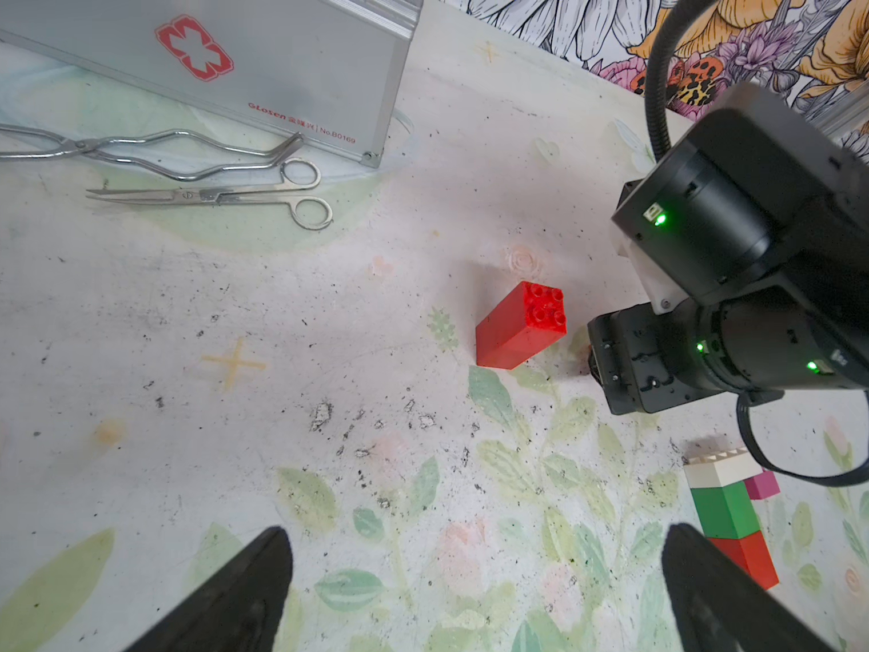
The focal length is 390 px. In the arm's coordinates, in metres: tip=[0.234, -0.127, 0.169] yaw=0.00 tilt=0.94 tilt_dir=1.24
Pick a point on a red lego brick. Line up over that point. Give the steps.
Red lego brick: at (522, 325)
Where the gripper would land: (371, 523)
Gap right in the image ≈ 0.071 m
Gap up in the image ≈ 0.110 m
Image right, in the arm's axes = (cos(yaw), sin(yaw)) = (cos(0.00), sin(0.00)) = (1.000, 0.000)
Image up, in the arm's axes = (-sin(yaw), cos(yaw)) = (0.000, 1.000)
Move = gap right × image right + gap up × image up = 0.071 × (1.000, 0.000) + 0.110 × (0.000, 1.000) = (0.071, 0.110) m
New position = tip + move = (0.234, -0.127) + (0.071, 0.110) = (0.305, -0.017) m
Length of the move = √(0.071² + 0.110²) = 0.131 m
Lined up already (within 0.02 m)? 0.131 ≥ 0.02, so no
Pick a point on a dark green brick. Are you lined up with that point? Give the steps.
Dark green brick: at (725, 508)
Where the gripper would land: (371, 523)
Gap right in the image ≈ 0.289 m
Gap up in the image ≈ 0.007 m
Image right, in the arm's axes = (cos(yaw), sin(yaw)) = (cos(0.00), sin(0.00)) = (1.000, 0.000)
Image up, in the arm's axes = (-sin(yaw), cos(yaw)) = (0.000, 1.000)
Move = gap right × image right + gap up × image up = 0.289 × (1.000, 0.000) + 0.007 × (0.000, 1.000) = (0.289, 0.007) m
New position = tip + move = (0.234, -0.127) + (0.289, 0.007) = (0.523, -0.120) m
Length of the move = √(0.289² + 0.007²) = 0.289 m
Lined up (within 0.02 m)? 0.289 ≥ 0.02, so no
